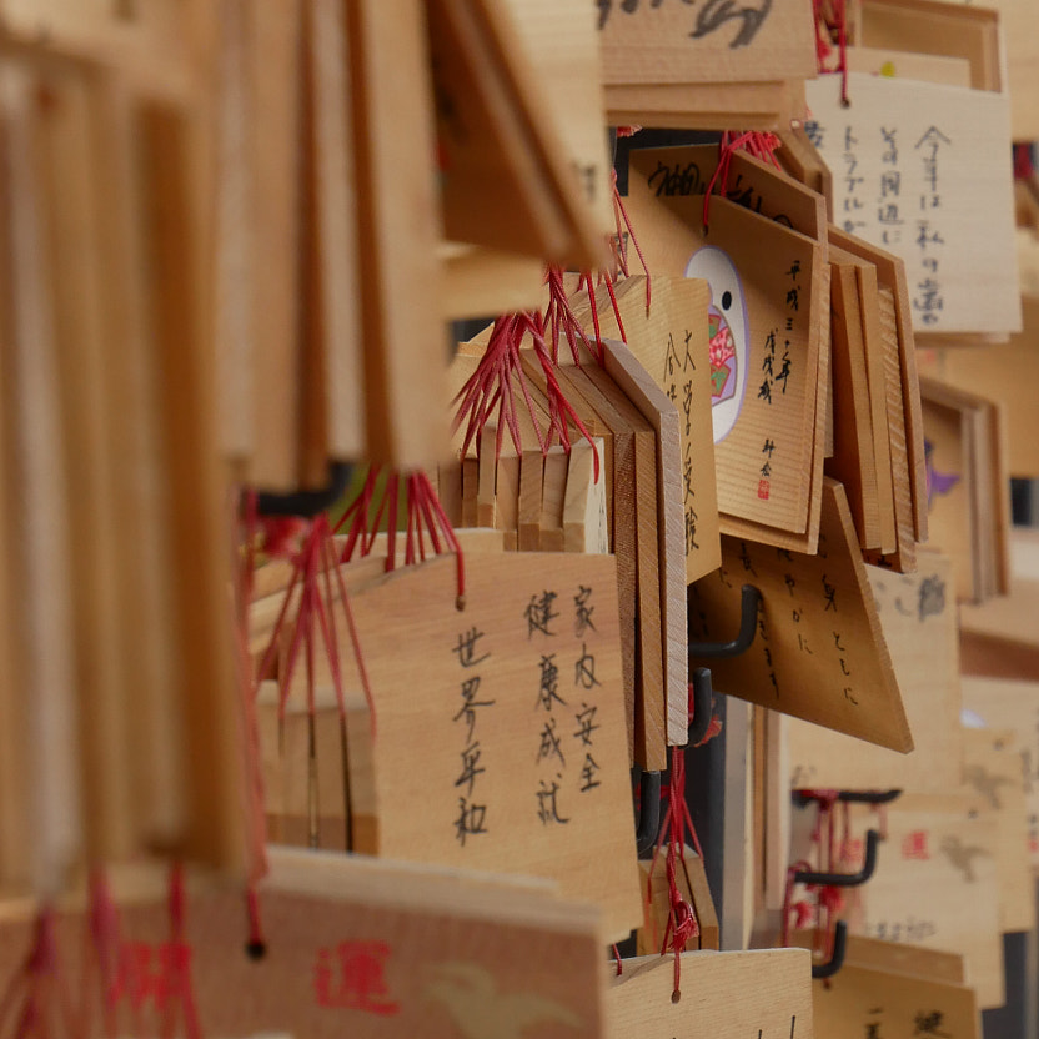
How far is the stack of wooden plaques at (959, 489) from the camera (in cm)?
304.2
